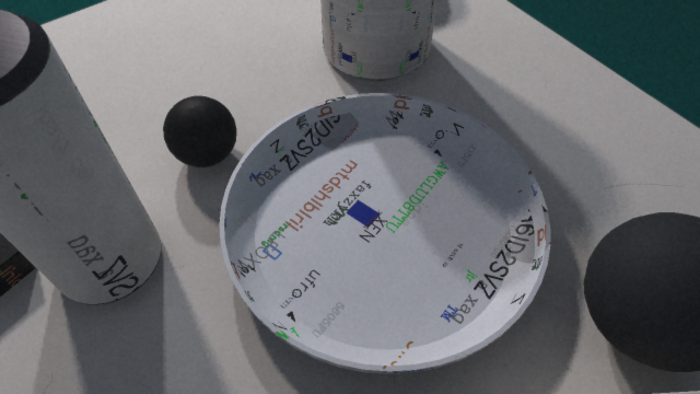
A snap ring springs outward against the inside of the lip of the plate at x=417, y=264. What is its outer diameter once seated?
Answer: 160 mm.
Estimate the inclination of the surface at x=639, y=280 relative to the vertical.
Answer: 40°.
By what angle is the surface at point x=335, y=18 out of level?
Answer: 90°.
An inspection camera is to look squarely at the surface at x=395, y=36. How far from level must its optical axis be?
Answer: 0°.
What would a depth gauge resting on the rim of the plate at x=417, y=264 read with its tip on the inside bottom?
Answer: 17 mm.
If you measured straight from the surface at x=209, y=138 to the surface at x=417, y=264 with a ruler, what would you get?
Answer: 127 mm.
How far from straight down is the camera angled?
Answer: 35°.
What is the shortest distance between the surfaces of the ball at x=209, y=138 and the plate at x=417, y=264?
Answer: 11 mm.
